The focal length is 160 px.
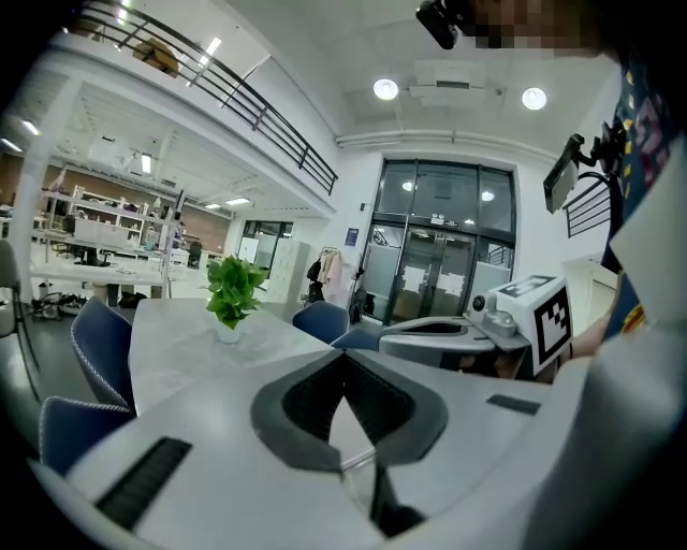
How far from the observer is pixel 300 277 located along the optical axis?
4.48m

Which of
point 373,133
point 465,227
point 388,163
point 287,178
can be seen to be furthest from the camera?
point 388,163

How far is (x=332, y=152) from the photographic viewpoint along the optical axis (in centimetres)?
407.7

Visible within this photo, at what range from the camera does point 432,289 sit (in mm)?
3435

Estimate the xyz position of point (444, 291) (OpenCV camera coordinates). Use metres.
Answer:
(2.320, 0.452, 3.306)

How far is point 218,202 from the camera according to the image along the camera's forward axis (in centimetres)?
453.9

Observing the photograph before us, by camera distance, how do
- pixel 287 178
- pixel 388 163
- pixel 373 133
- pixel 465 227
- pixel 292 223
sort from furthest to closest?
1. pixel 292 223
2. pixel 388 163
3. pixel 373 133
4. pixel 465 227
5. pixel 287 178

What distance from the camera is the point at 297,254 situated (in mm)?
4234

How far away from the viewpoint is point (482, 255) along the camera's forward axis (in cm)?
301.3

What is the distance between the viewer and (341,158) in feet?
14.69

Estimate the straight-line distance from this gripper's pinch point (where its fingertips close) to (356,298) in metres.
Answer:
3.67

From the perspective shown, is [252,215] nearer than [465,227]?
No

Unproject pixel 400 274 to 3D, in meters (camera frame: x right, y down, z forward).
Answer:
(1.405, 0.065, 3.767)

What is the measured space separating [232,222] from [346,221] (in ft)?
17.88

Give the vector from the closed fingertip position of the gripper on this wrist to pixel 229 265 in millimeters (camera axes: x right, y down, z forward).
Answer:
(-349, -71, 321)

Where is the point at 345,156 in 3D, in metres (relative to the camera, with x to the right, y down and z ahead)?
(0.084, -3.605, 4.438)

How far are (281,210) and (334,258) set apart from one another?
3013 mm

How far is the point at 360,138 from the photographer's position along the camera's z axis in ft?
12.41

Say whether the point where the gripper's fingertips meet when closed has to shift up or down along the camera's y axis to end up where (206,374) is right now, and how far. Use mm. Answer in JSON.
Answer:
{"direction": "down", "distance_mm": 219}

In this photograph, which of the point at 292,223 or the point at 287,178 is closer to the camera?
the point at 287,178

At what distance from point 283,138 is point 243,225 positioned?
4636 millimetres

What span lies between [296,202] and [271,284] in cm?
242.5

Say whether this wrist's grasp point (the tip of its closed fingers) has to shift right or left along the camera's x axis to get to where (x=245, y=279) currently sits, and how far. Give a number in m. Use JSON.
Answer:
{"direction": "left", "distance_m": 0.301}

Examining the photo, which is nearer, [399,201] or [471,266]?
[471,266]

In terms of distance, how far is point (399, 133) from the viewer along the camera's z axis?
3253 millimetres

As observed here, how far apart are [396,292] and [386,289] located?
0.806 ft

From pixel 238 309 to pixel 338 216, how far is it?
414.9 centimetres
